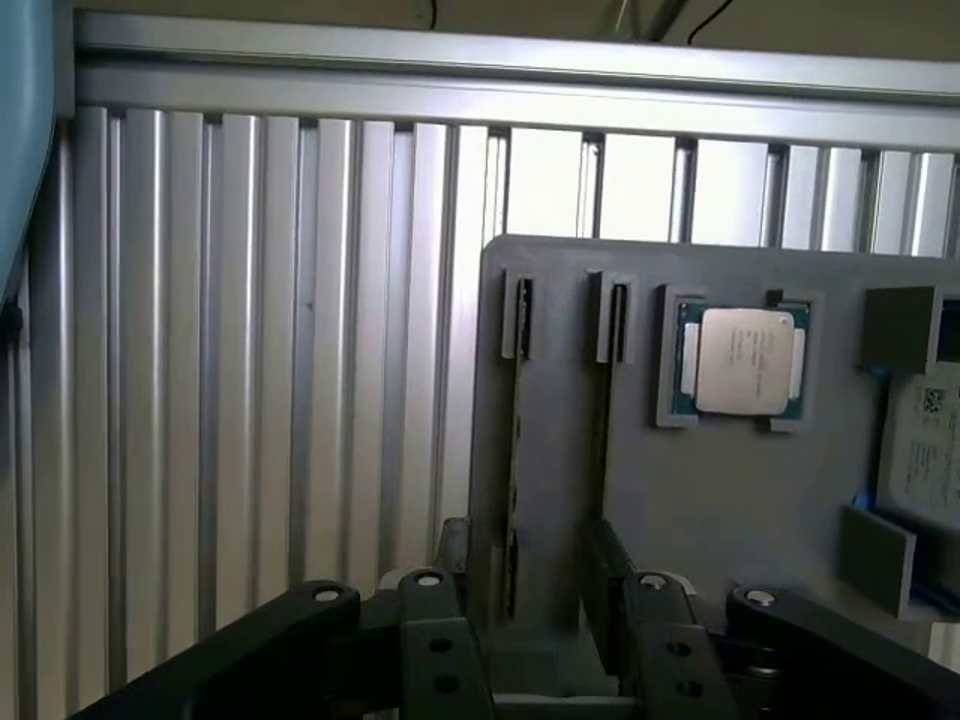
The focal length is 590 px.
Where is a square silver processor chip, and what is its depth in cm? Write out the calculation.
Position in the image: (744, 359)
Edges: (742, 415), (748, 310)
Span in pixels = √((748 − 742)² + (415 − 310)²) = 105 px
True span ≈ 4.2 cm
Distance from the camera = focal length × true span / span in pixels = 590 × 4.2 / 105 = 23.6 cm
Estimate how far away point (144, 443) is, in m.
0.26
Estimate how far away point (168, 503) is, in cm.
25.8
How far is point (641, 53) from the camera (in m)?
0.24
